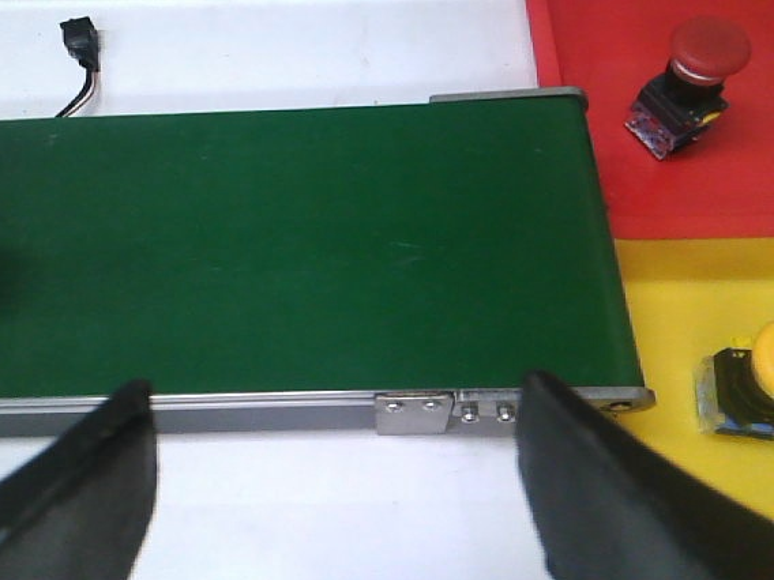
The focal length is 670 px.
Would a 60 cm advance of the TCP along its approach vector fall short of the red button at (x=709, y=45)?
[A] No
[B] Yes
A
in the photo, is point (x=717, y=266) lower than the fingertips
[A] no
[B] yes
A
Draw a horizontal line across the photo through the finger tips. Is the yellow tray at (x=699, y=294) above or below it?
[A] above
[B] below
A
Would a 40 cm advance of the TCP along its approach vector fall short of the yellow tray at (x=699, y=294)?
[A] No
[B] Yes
A
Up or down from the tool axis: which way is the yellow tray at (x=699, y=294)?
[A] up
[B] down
B
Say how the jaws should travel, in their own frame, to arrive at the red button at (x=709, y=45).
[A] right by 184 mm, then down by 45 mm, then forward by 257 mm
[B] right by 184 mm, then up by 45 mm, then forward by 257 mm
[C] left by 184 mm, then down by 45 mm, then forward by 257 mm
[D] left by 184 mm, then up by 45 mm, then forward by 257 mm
B
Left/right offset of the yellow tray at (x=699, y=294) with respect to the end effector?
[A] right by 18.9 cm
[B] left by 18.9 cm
A
